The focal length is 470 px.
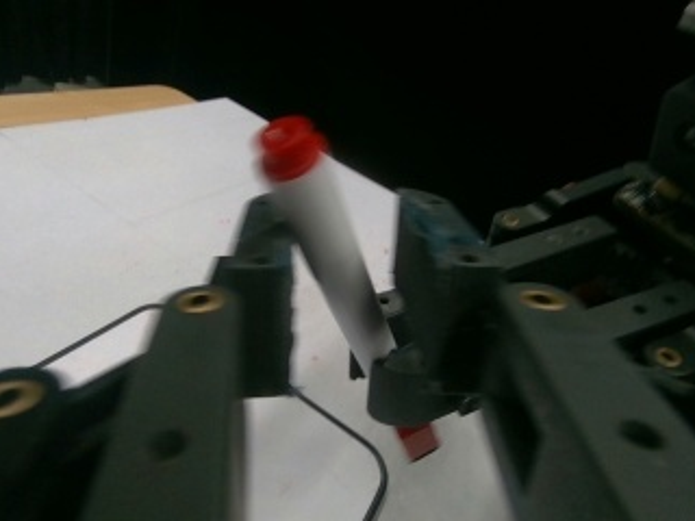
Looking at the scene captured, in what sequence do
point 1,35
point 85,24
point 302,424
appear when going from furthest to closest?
1. point 85,24
2. point 1,35
3. point 302,424

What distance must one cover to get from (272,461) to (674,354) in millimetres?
163

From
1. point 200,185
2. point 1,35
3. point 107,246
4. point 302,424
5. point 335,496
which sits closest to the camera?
point 335,496

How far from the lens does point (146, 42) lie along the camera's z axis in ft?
4.031

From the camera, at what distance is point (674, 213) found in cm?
15.1

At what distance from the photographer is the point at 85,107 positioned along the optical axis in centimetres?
46.3

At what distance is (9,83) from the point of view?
1.556 meters

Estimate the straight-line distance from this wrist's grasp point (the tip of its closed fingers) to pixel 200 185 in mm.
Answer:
319

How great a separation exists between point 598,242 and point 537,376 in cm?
10.9

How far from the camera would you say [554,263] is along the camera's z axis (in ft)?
0.507

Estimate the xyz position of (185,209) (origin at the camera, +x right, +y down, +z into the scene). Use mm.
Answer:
(-126, -40, 359)

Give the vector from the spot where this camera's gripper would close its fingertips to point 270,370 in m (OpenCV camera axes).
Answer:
(-0.012, 0.025, -0.022)

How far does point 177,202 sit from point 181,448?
1.108 feet

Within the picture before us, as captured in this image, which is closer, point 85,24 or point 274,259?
point 274,259

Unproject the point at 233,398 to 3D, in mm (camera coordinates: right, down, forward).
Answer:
(-14, 17, 57)

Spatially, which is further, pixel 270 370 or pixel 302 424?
pixel 302 424

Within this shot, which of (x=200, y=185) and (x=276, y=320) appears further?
(x=200, y=185)

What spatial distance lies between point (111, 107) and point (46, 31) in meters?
1.532

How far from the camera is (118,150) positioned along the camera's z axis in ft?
1.292

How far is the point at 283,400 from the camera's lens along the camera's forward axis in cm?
24.3

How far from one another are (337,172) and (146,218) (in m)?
0.240

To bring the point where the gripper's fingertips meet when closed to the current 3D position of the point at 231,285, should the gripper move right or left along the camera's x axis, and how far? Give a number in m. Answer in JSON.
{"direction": "left", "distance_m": 0.019}

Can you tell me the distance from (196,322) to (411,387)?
2.20 inches

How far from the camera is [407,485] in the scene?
0.768 feet

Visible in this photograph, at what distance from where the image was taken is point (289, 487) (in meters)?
0.206

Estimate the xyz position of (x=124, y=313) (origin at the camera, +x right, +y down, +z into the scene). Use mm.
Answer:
(-124, 30, 254)

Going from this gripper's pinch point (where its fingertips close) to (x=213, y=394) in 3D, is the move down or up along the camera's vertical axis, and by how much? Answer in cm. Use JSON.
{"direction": "down", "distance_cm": 2.1}
